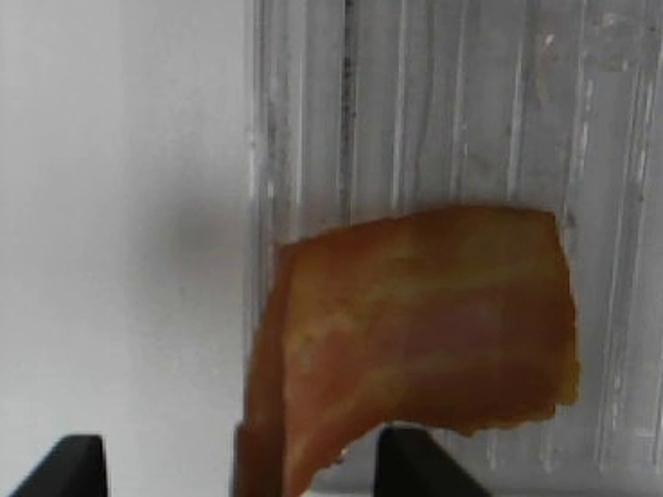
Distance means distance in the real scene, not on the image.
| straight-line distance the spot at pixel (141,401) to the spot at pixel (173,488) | 21 mm |
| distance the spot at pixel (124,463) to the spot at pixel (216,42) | 91 mm |
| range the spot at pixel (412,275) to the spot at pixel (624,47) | 57 mm |
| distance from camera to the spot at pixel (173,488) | 189 mm |
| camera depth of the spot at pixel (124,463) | 187 mm |
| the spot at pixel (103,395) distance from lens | 184 mm |
